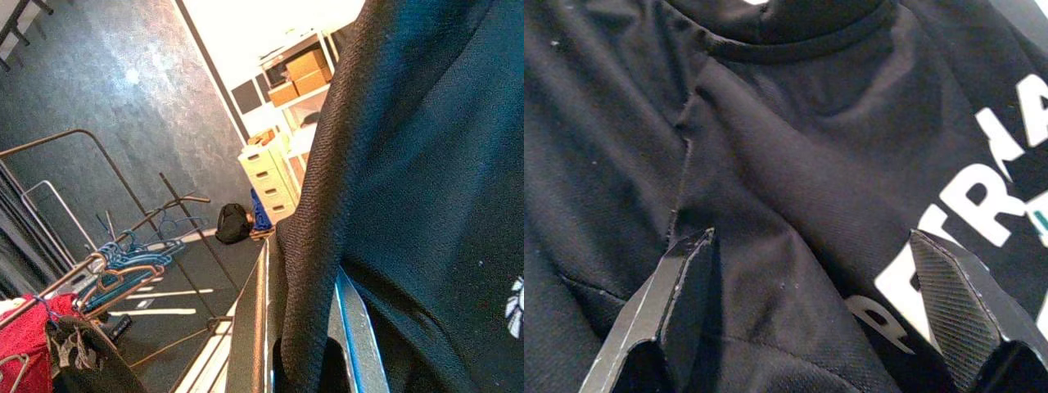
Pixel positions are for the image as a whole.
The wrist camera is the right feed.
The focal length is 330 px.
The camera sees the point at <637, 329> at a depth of 67 mm.
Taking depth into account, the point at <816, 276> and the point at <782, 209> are 26 mm apart.
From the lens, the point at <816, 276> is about 103 mm away.
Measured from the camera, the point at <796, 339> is 93 mm away.
